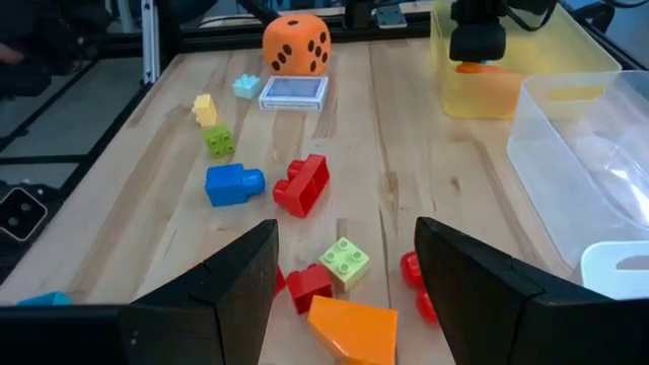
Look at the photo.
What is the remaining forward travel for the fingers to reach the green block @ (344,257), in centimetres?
The green block @ (344,257): 14.5 centimetres.

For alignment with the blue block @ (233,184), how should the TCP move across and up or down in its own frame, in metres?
Move the gripper 0.102 metres left and 0.066 metres down.

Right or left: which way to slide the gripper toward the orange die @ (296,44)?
Left, no doubt.

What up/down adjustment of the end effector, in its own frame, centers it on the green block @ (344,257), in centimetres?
It's 10.4 centimetres down.

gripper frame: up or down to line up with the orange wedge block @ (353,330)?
Move the gripper down.

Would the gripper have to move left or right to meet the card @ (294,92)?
Left.

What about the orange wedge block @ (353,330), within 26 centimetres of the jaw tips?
yes

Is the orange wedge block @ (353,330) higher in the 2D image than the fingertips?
No.

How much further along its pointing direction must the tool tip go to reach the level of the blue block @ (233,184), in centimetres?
The blue block @ (233,184): 22.0 centimetres.

